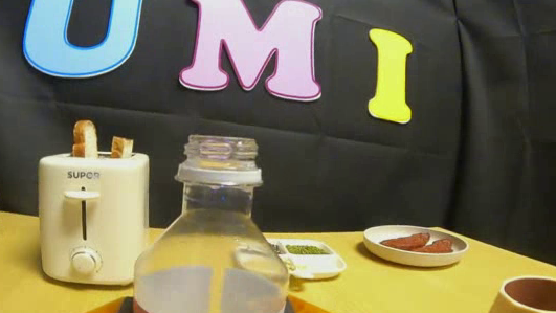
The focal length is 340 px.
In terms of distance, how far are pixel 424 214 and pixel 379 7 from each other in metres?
0.724

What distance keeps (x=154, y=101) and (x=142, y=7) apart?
0.247 metres

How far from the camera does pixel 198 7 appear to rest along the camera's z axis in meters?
0.688

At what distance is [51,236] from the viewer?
0.295 metres

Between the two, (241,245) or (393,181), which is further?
(393,181)

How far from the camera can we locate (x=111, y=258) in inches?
12.34

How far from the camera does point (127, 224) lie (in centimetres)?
32.5

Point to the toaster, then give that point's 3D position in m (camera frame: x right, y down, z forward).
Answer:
(91, 219), at (-0.185, 0.073, 0.303)

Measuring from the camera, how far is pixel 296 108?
0.789 metres

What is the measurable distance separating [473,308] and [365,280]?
16.0 centimetres

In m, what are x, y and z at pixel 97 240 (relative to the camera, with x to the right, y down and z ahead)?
(-0.181, 0.099, 0.306)

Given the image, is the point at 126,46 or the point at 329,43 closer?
the point at 126,46

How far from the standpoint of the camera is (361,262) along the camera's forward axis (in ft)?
1.622

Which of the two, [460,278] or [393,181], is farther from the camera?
[393,181]

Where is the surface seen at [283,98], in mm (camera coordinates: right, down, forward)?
(14, -150, 774)

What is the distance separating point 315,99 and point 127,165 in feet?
1.871

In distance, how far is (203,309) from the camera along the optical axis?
0.341ft

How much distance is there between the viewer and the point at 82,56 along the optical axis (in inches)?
23.19
